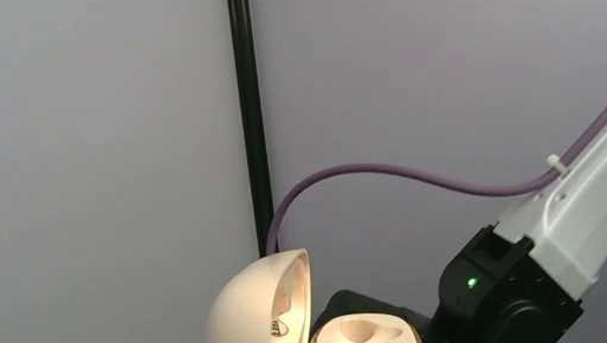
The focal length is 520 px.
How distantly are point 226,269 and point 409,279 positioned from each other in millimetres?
327

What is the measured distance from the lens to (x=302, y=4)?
886mm

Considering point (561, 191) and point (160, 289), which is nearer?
point (561, 191)

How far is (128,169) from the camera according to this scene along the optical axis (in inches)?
30.95

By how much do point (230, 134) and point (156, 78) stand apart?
0.585ft

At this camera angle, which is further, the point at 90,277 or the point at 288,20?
the point at 288,20

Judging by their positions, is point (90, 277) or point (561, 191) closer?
point (561, 191)

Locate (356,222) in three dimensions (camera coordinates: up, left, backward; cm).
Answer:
(-8.9, -9.5, -90.1)

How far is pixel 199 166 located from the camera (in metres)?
0.896

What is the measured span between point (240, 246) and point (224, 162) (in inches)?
6.33

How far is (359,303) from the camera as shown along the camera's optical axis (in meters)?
0.315

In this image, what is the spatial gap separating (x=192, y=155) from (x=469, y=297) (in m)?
0.653

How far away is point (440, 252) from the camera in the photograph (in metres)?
0.815

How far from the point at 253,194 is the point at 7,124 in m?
0.447

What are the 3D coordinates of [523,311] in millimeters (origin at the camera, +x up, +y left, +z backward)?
(-80, -125, -282)

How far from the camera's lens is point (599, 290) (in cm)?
68.4

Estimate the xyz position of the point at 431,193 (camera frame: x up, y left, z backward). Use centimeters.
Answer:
(-3.5, -20.5, -80.8)

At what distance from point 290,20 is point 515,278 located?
2.339ft

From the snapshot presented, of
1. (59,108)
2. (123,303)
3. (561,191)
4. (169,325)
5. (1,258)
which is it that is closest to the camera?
(561,191)

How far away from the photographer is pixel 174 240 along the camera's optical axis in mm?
858

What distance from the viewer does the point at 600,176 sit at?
0.978ft

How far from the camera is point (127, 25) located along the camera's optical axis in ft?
2.559

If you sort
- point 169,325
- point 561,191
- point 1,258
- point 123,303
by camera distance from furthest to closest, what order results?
point 169,325 > point 123,303 > point 1,258 > point 561,191
